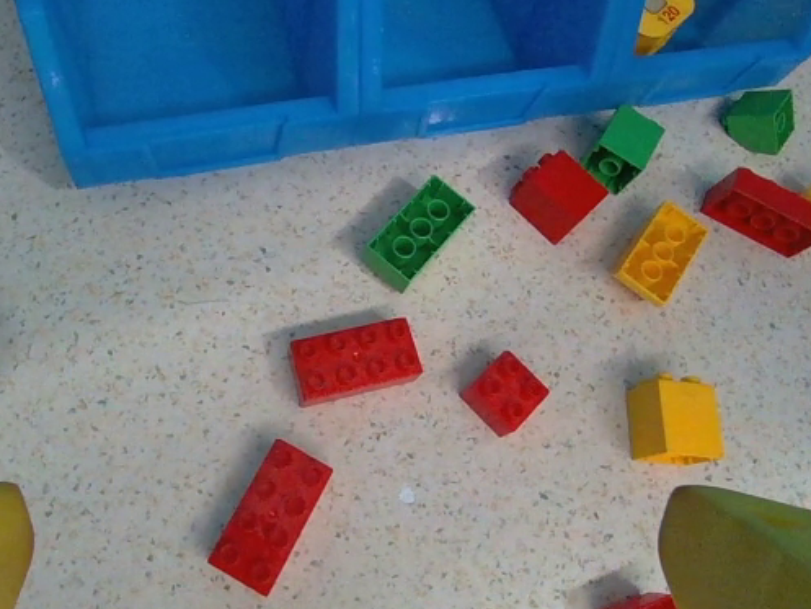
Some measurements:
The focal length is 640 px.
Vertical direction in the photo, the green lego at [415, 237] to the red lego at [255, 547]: down.
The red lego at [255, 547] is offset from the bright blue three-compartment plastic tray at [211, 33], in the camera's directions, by 0.044 m to the right, 0.283 m down and 0.124 m back.
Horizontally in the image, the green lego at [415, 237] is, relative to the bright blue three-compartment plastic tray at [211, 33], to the right.
